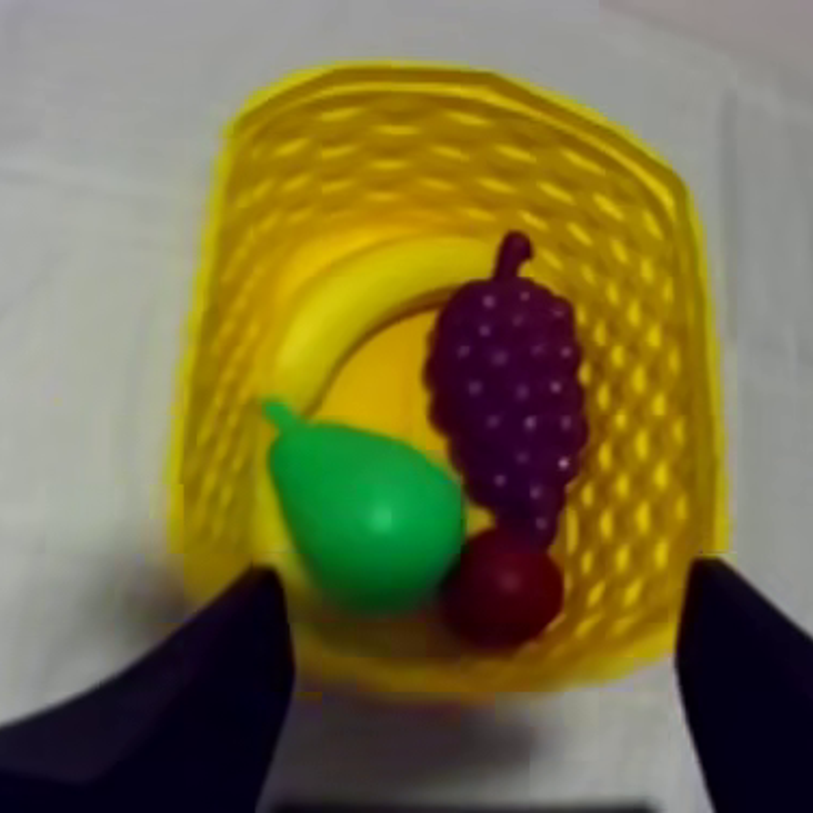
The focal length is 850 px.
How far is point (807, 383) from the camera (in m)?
0.424
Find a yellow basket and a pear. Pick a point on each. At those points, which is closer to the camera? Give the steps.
Yellow basket: at (381, 150), depth ≈ 32.0 cm
Pear: at (370, 500), depth ≈ 25.8 cm
Depths: 25.8 < 32.0
Closer: pear
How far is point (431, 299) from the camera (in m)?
0.340
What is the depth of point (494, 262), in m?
0.342
